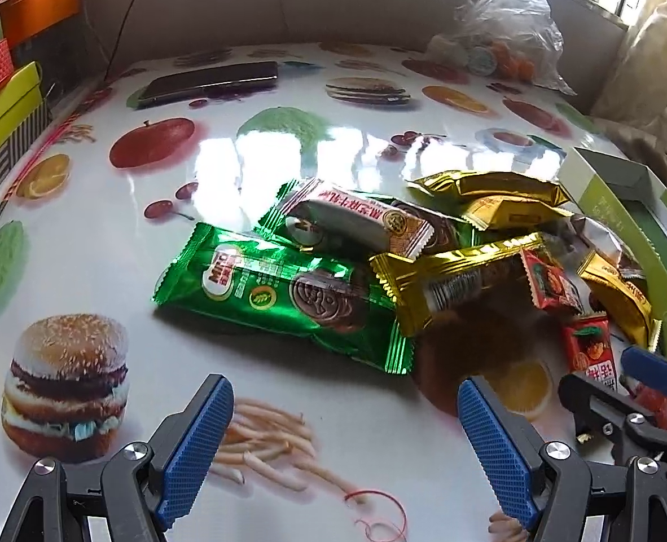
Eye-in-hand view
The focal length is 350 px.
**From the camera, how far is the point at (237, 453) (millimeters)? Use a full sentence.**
The z-distance from the camera to the point at (237, 453) is 124 mm.

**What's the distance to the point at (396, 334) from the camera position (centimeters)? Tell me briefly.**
The point at (396, 334) is at a depth of 15.1 cm.

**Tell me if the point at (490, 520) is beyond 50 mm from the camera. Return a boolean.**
true

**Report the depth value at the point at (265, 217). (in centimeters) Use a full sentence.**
The distance between the lens and the point at (265, 217) is 19.2 cm.

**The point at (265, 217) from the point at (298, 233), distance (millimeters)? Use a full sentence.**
The vector from the point at (265, 217) to the point at (298, 233) has a length of 23 mm.

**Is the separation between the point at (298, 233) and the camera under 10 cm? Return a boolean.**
false

